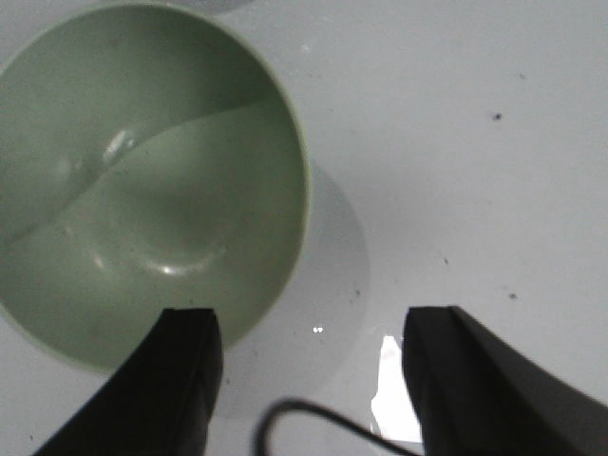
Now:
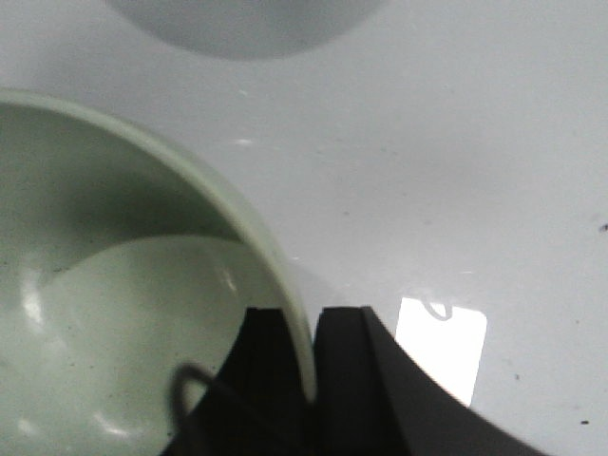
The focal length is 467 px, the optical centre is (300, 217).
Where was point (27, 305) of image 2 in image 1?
out of view
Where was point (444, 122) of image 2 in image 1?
[347, 51]
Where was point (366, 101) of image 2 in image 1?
[280, 41]
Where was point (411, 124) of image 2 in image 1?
[321, 57]
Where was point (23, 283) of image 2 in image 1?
out of view
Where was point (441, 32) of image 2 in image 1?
out of view
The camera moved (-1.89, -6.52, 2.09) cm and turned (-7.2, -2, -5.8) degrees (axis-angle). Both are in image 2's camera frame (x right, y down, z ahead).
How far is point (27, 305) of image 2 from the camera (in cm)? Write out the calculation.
Same point in image 1: out of view, so can't triangulate
Depth ≈ 16.2 cm
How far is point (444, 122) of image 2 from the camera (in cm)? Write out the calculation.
Same point in image 1: (347, 51)
Lens distortion: small
With the camera's turn undone = (347, 51) rotated by (7.2, 2, 5.8) degrees = (387, -13)
Disparity in y = -13 - 122 = -135 px
Pixels from centre = -13 - 217 = -230 px
Depth = (focal length * move down - pixels from centre * move ahead) / disparity = (467 * (-6.52) - (-230) * 2.09) / (-135) = (-3044.84 - (-480.7)) / (-135) = -2564.14 / (-135) = 19.0 cm
